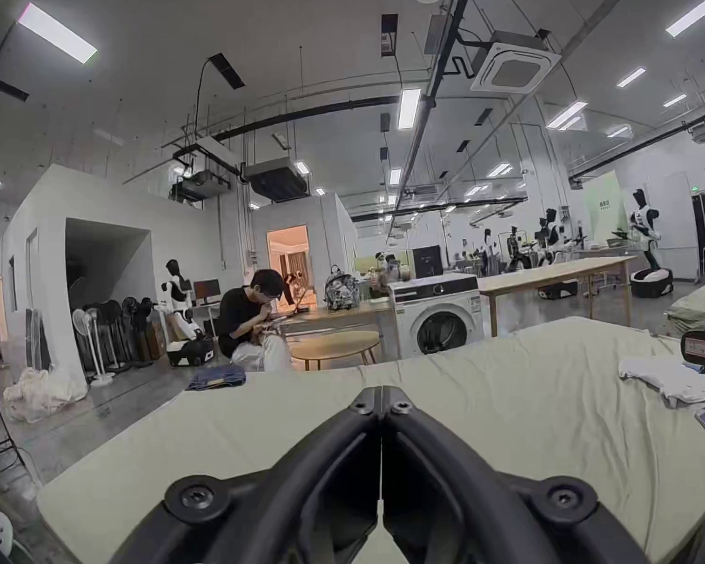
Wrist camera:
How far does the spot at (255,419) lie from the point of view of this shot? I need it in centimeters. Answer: 76.0 cm.
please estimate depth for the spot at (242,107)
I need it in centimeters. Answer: 512.5 cm.
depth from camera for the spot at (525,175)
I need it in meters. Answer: 5.889 m.
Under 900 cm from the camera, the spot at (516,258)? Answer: Yes.
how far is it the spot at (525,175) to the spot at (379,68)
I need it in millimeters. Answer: 4778 mm.
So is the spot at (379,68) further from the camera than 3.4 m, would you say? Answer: Yes.
